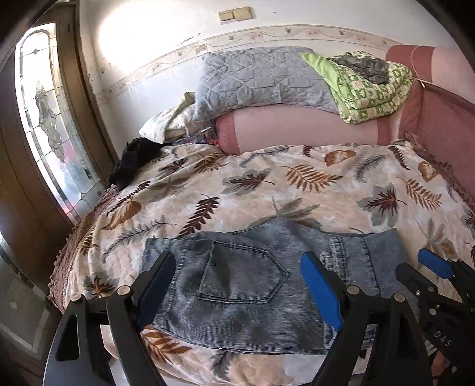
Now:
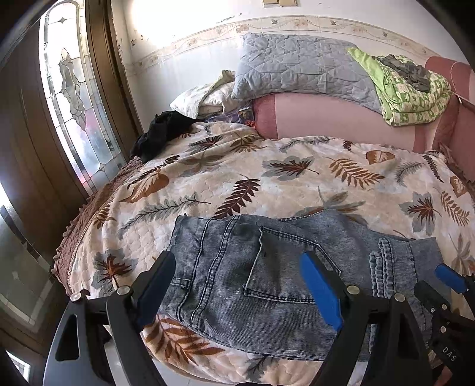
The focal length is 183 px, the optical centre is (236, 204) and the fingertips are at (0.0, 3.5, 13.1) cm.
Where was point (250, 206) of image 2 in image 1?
[209, 223]
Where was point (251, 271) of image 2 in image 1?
[202, 279]
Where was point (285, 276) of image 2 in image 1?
[234, 281]
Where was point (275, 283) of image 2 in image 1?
[225, 287]
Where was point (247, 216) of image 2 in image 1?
[203, 233]
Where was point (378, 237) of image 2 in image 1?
[329, 237]
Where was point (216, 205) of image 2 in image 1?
[181, 225]
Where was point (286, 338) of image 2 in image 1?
[235, 333]
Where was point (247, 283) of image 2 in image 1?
[200, 289]
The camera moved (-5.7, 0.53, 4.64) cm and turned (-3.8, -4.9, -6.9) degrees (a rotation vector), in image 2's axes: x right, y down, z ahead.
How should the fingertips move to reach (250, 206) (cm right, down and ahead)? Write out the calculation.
In image 1: (209, 223)
Lens distortion: small
Without the rotation = (209, 223) rotated by (3.8, 4.9, 6.9) degrees = (224, 208)
Disparity in x = 224 − 250 = -26 px
Pixels from centre = 224 − 236 = -12 px
Depth = (focal length × move right − pixels from centre × move ahead) / disparity = (183 × (-5.7) − (-12) × 4.64) / (-26) = (-1043.1 − (-55.68)) / (-26) = -987.42 / (-26) = 38.0 cm
Right of the camera ≈ 2.7 cm
Down from the camera ≈ 0.5 cm
Offset = (right, down, depth) − fingertips = (2.7, 0.5, 38.0) − (0.0, 3.5, 13.1) = (2.7, -3.0, 24.9) cm
If I closed now, would that point be between the fingertips? no
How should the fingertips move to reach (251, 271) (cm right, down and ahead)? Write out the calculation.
In image 1: (202, 279)
Lens distortion: too large to triangulate
Depth ≈ 21.1 cm
Right of the camera ≈ 1.8 cm
Down from the camera ≈ 8.2 cm
Offset = (right, down, depth) − fingertips = (1.8, 8.2, 21.1) − (0.0, 3.5, 13.1) = (1.8, 4.7, 8.0) cm
If I closed now, would that point be between the fingertips? no
